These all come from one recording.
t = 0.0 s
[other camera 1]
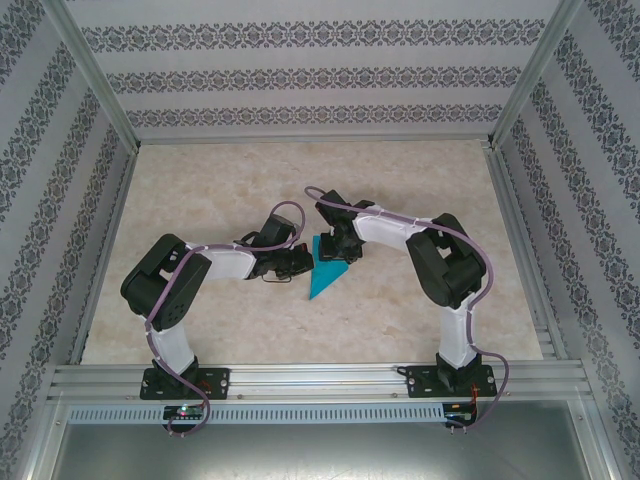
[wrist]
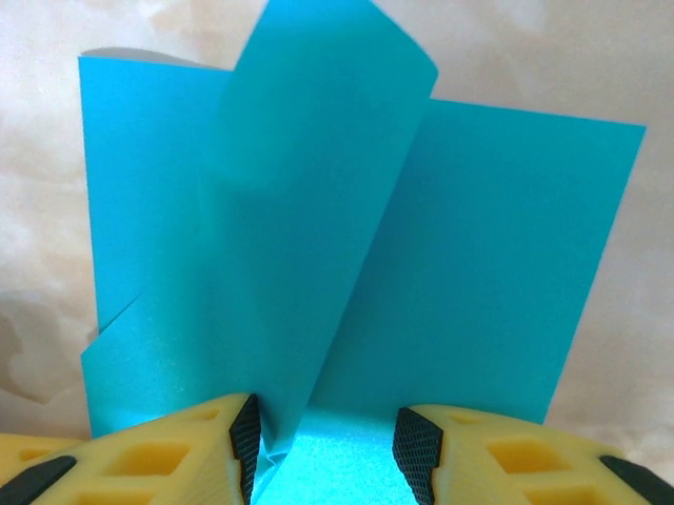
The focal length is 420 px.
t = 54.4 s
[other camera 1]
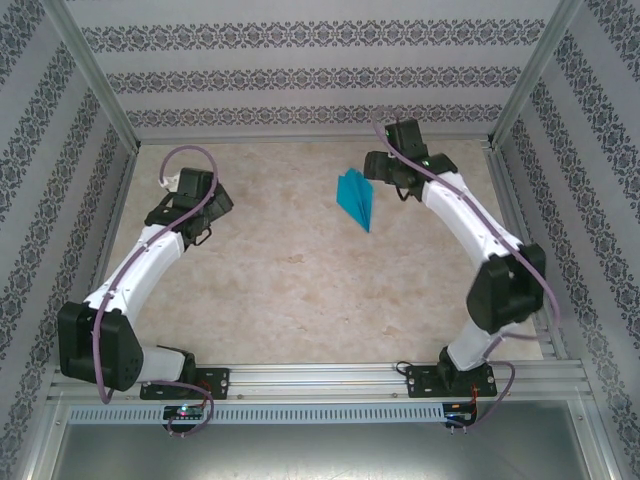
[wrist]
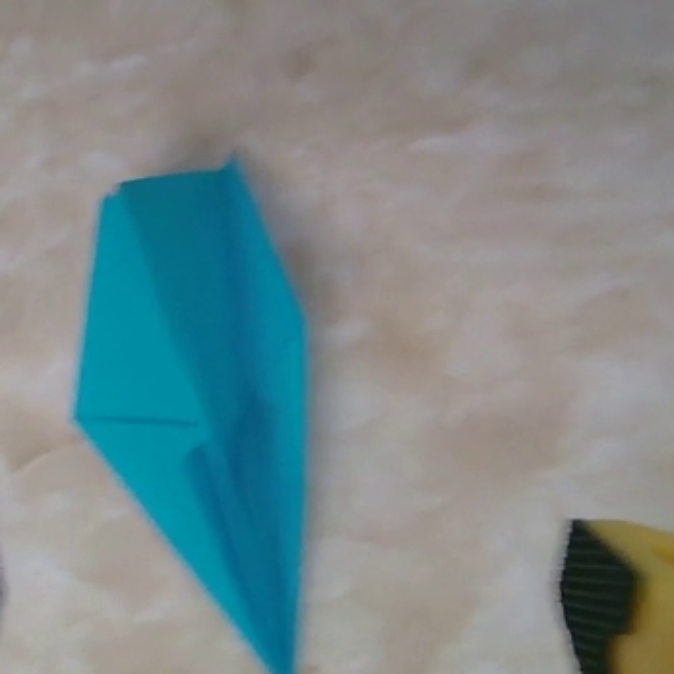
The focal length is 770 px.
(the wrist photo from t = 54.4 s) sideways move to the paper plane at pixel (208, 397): 25 mm left.
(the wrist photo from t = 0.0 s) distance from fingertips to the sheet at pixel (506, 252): 51 mm.
